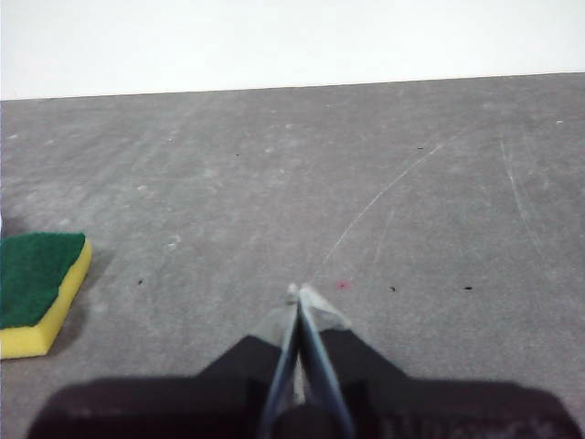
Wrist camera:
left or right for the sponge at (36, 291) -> Hmm, left.
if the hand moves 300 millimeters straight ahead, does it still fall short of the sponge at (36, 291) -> Nope.
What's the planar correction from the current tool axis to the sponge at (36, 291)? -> Move 177 millimeters to the left and 75 millimeters down.
